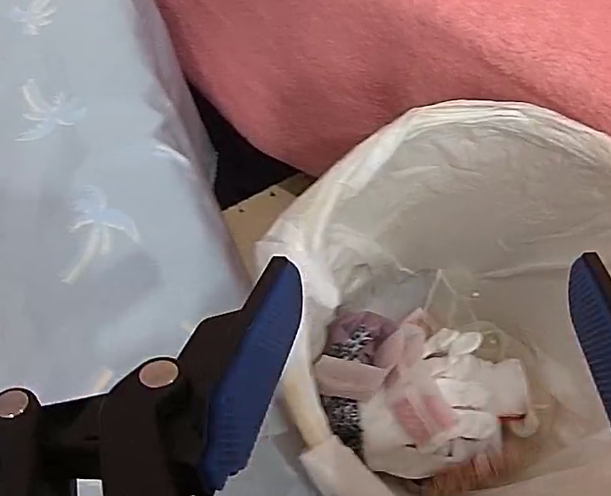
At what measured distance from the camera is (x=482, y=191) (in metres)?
0.350

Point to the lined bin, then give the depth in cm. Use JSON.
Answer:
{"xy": [603, 164], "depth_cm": 28.7}

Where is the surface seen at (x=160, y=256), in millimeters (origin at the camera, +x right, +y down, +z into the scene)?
(-70, 6, 260)

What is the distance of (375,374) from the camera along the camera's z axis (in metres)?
0.370

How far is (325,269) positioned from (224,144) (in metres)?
0.323

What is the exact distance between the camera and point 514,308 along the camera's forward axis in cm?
42.2

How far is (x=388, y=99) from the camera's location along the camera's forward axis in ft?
1.205

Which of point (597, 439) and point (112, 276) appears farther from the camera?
point (597, 439)

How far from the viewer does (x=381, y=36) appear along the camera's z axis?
0.334 metres

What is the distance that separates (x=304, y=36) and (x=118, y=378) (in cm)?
26.5

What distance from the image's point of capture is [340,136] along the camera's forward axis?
42.0 centimetres

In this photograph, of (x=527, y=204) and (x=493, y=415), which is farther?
(x=493, y=415)

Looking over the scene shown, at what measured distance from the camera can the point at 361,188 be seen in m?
0.272

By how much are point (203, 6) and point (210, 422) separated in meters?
0.420

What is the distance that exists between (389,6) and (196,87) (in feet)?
0.819

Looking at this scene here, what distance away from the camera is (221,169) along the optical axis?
55.2cm

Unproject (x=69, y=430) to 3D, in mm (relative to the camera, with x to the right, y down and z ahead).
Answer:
(-42, 33, 86)

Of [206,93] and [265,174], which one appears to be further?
[265,174]
